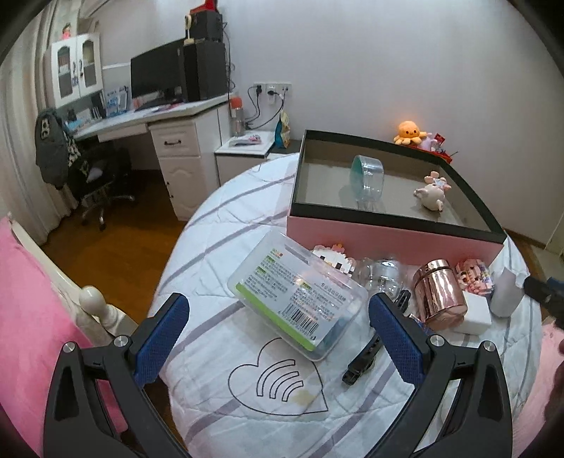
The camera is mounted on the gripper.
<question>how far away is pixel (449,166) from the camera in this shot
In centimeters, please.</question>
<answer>29.2 cm</answer>
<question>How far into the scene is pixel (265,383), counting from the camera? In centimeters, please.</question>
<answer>12.4 cm</answer>
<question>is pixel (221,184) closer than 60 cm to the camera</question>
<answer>nope</answer>
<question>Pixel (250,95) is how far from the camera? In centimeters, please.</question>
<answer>121.7 cm</answer>
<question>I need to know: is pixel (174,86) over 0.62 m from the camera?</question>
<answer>yep</answer>
